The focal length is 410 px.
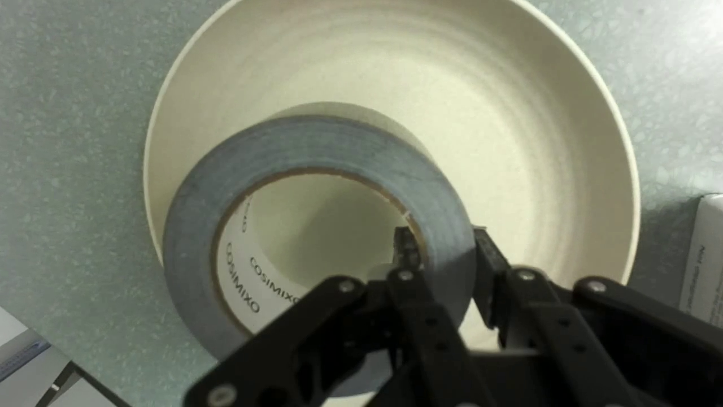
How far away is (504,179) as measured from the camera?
217mm

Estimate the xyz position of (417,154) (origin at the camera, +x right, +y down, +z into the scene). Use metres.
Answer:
(0.018, -0.017, 0.140)

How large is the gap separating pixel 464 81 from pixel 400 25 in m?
0.042

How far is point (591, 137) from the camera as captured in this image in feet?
0.613

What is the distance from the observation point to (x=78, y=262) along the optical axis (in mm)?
309

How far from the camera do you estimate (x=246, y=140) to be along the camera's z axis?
138 mm

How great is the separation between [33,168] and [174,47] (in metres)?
0.147

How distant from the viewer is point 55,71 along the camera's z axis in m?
0.263

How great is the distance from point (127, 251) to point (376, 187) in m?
0.234

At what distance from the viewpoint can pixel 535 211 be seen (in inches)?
8.54

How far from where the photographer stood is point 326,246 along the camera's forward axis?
244mm

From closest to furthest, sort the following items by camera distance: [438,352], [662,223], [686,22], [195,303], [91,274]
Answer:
1. [438,352]
2. [195,303]
3. [686,22]
4. [662,223]
5. [91,274]

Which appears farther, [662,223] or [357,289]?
[662,223]

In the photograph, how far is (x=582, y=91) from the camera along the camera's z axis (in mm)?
178

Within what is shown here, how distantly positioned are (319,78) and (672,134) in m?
0.176

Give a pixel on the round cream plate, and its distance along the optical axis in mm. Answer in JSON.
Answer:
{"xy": [452, 68], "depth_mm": 206}

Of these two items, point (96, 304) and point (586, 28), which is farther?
point (96, 304)

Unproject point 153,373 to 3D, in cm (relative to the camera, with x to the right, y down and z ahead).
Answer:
(-16.6, 13.3, 32.9)
